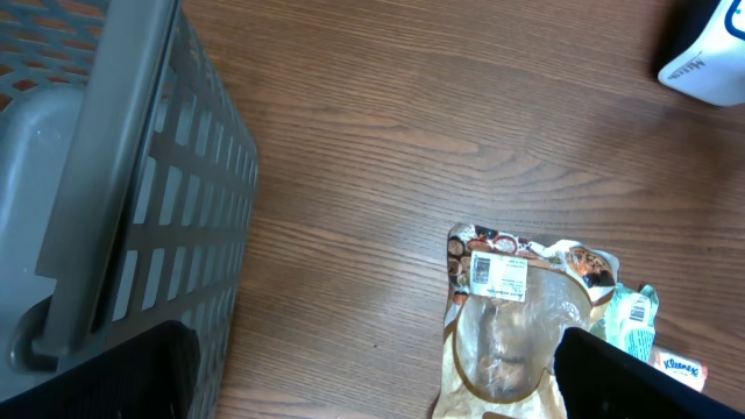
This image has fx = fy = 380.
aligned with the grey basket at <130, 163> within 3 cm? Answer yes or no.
no
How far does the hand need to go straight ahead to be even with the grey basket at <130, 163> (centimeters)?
Approx. 2.8 cm.
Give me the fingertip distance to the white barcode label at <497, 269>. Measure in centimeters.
Around 27.0 cm to the white barcode label at <497, 269>.
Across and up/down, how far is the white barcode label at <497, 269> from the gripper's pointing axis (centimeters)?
To center the white barcode label at <497, 269> on the tool axis, the gripper moves 11.1 cm to the right and 12.5 cm down.
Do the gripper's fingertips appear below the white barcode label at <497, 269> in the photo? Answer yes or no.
Yes.
